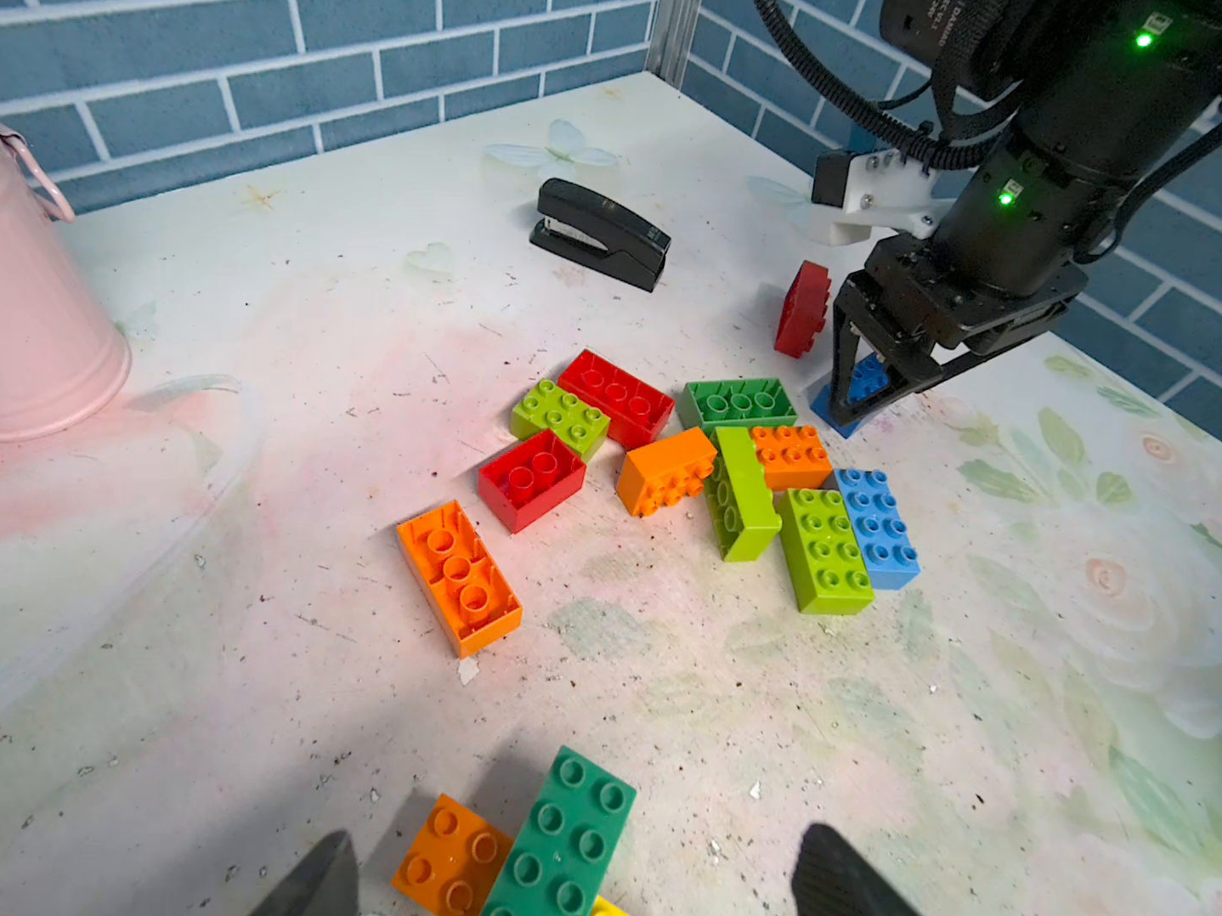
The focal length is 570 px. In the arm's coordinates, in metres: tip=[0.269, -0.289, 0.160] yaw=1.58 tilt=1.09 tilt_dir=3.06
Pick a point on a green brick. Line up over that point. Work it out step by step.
Green brick: pixel (557, 864)
Going straight down, the gripper lands at: (520, 887)
Offset right in the image: about 0.012 m
Offset up in the image: about 0.006 m
Image right, in the arm's axes = (cos(yaw), sin(yaw)) = (cos(1.58), sin(1.58)) = (-0.009, 1.000)
Image up, in the arm's axes = (-sin(yaw), cos(yaw)) = (-1.000, -0.009)
Move = offset right * image right + offset up * image up = 0.012 * (-0.009, 1.000) + 0.006 * (-1.000, -0.009) = (-0.006, 0.012) m
New position = tip + move = (0.269, -0.289) + (-0.006, 0.012) = (0.263, -0.277) m
Distance to move = sqrt((-0.006)^2 + 0.012^2) = 0.013 m
Lined up already (within 0.02 m)? 0.013 < 0.02, so yes
